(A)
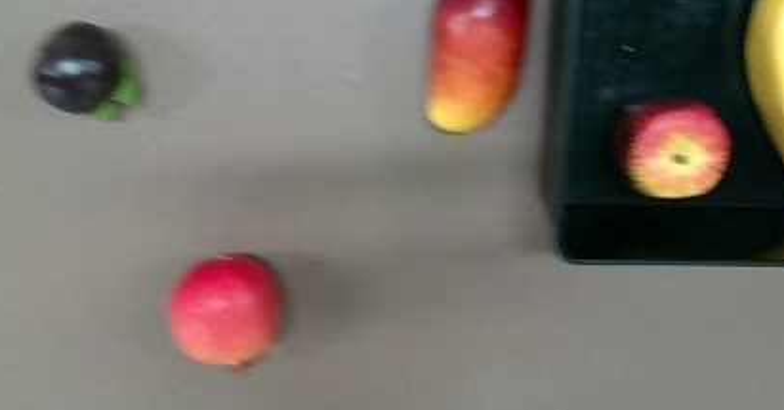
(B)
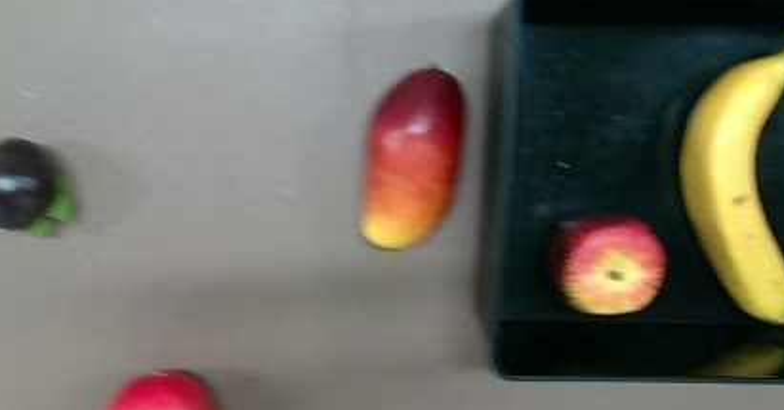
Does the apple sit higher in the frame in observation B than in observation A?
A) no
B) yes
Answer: A) no
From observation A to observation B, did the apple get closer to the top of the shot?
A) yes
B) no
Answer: B) no
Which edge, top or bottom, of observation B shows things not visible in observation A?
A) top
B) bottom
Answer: A) top
